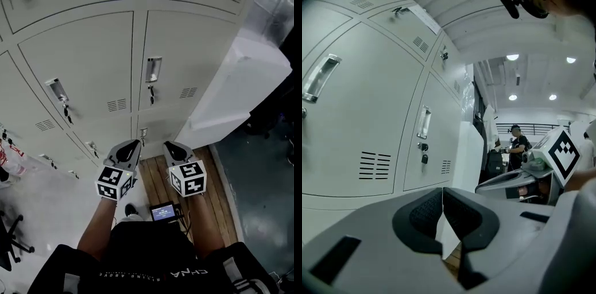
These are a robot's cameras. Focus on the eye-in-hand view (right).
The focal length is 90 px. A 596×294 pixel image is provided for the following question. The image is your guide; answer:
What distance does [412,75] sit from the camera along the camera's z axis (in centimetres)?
20.6

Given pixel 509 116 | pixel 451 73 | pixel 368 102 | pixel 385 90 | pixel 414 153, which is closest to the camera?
pixel 368 102

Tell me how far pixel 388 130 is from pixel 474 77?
5099mm

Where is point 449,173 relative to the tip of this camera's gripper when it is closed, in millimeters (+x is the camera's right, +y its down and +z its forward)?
(5, 84, 321)

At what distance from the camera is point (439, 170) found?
0.355m

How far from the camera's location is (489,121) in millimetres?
1271

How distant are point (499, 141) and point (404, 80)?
147.9 centimetres

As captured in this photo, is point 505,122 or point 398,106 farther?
point 505,122

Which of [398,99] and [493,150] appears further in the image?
[493,150]

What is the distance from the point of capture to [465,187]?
0.517 metres

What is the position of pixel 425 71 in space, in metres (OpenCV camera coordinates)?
(-0.079, -0.274, 0.245)

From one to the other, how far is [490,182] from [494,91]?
21.563 feet

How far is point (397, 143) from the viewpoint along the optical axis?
0.649 ft

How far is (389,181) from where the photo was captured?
0.181 m

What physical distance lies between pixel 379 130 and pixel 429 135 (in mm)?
158

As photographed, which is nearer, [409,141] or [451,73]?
[409,141]

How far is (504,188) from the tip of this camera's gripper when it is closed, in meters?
0.086

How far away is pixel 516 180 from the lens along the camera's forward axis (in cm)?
11.8

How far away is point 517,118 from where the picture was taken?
5648 mm

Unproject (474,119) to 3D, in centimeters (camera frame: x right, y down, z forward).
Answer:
(41.7, -43.1, 132.4)

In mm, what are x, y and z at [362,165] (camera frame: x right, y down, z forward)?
(-176, 40, 129)

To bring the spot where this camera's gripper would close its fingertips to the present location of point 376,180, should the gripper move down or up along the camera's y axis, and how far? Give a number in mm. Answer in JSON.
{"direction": "down", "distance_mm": 26}

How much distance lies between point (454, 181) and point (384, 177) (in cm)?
37.4

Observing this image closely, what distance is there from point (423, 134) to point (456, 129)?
22.8cm

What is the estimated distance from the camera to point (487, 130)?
1243mm

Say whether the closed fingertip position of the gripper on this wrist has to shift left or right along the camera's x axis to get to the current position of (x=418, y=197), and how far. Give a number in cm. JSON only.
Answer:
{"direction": "left", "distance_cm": 3.1}

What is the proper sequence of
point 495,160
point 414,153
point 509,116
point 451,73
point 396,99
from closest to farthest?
point 396,99 → point 414,153 → point 451,73 → point 495,160 → point 509,116
